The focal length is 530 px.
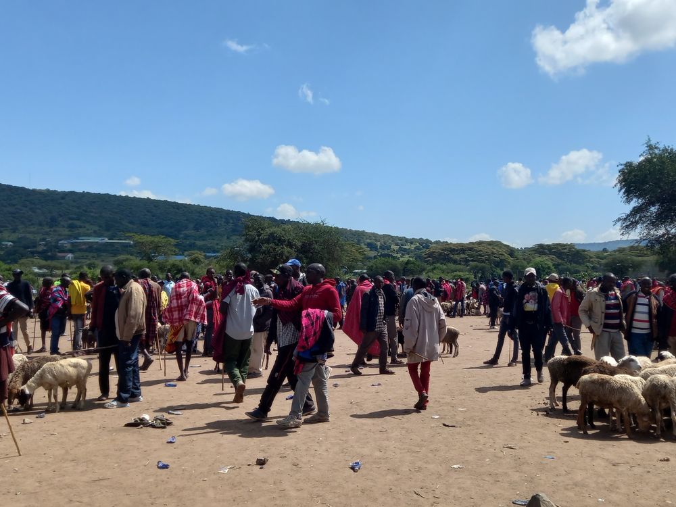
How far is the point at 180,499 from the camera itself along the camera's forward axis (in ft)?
15.1

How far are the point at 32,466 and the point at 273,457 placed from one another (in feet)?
7.97

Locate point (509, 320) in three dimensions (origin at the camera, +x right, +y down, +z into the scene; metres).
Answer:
(3.62, 1.41, 11.20)

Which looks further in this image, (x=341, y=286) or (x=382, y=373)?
(x=341, y=286)

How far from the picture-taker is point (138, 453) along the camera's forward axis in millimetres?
5777

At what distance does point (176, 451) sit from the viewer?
5.84m

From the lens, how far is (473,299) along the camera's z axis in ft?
95.0

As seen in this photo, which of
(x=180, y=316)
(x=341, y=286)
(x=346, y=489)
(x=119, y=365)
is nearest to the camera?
(x=346, y=489)

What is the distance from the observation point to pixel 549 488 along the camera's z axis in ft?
15.7

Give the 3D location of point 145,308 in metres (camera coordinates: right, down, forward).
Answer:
(-3.00, 0.86, 8.27)

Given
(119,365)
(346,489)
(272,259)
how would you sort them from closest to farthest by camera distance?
(346,489)
(119,365)
(272,259)

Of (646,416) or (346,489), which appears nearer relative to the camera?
(346,489)

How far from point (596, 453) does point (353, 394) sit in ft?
13.3

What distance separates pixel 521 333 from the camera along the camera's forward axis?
9.30m

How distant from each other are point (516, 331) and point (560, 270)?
2760 inches

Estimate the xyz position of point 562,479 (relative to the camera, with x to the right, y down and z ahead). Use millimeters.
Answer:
(2096, 2115, 4957)

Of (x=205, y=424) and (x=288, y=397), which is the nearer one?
(x=205, y=424)

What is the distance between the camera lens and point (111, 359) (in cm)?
1330

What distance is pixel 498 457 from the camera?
5.60 m

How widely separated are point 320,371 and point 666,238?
46602mm

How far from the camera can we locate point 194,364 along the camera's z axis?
12102 mm

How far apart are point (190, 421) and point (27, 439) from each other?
1.89m

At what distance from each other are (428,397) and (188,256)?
73.6 metres
